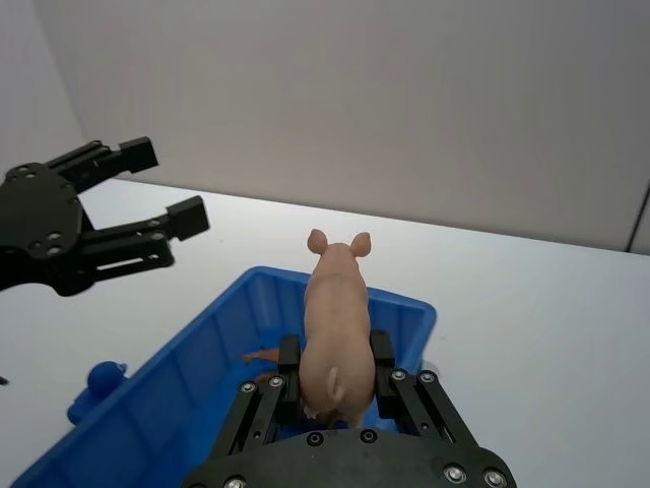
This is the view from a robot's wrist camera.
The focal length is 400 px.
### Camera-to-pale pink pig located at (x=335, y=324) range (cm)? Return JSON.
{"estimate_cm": 15.2}

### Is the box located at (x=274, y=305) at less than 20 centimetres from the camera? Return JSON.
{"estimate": false}

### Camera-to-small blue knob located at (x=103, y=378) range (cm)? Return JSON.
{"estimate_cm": 33.0}

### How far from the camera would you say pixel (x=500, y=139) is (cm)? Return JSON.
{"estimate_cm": 48.4}

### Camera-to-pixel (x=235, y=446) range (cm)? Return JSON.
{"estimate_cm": 11.3}

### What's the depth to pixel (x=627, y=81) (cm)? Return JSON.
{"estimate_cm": 40.2}

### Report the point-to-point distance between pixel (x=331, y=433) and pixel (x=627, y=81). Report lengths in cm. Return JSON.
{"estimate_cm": 47.7}

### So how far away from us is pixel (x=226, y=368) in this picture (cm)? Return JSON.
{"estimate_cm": 36.1}

